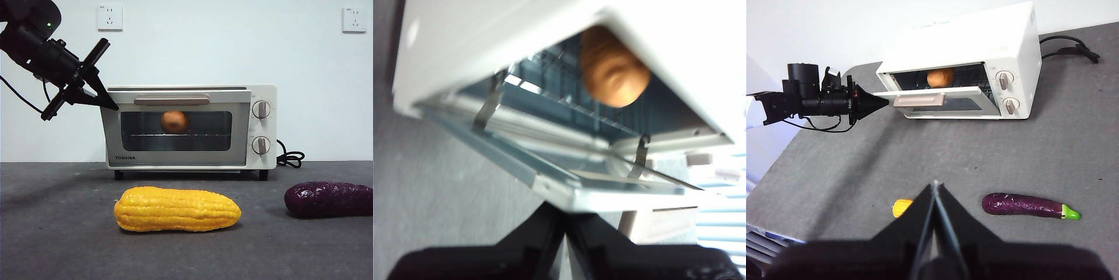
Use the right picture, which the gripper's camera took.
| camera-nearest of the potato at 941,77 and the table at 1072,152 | The table. |
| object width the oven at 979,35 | 250mm. |
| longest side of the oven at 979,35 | 476mm. |
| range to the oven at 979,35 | 587mm. |
